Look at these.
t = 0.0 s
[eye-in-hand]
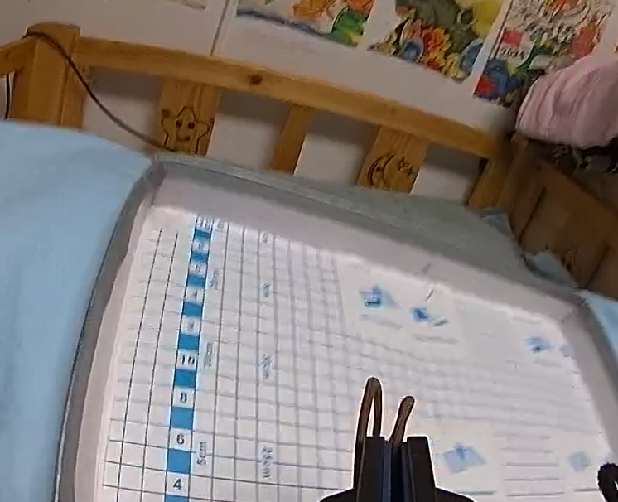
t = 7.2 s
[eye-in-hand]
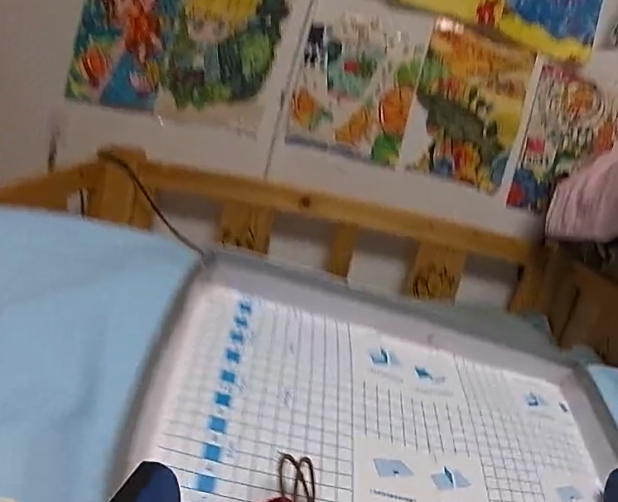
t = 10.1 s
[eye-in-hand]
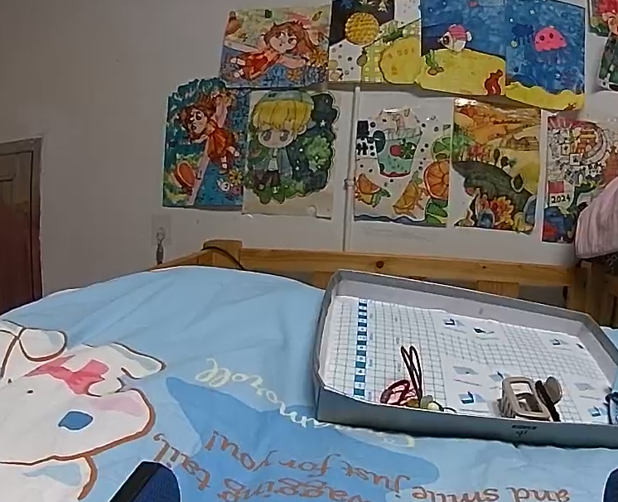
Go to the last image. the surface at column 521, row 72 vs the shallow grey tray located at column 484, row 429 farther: surface at column 521, row 72
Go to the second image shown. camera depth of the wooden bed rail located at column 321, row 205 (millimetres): 1143
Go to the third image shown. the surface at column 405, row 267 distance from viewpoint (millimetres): 1393
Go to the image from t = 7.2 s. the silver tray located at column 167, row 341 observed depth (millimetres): 306
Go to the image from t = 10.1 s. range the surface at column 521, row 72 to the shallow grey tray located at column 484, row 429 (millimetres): 1243
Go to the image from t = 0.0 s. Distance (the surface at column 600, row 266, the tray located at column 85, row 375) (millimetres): 915
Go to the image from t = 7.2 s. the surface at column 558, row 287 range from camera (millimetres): 1123
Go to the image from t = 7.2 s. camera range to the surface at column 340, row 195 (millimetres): 1171
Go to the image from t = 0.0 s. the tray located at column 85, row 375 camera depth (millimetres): 186
